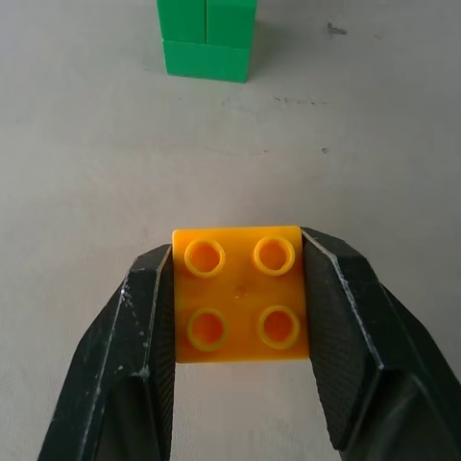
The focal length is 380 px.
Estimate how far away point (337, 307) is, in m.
0.070
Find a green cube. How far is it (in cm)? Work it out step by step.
Location: (188, 60)
Endpoints: (165, 57), (247, 65)
Span in the image = √((247 - 165)² + (65 - 57)²) = 82 px
True span ≈ 3.0 cm
Depth = focal length · true span / span in the image = 380 · 3.0 / 82 = 13.9 cm
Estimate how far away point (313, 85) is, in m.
0.142
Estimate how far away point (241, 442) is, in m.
0.098
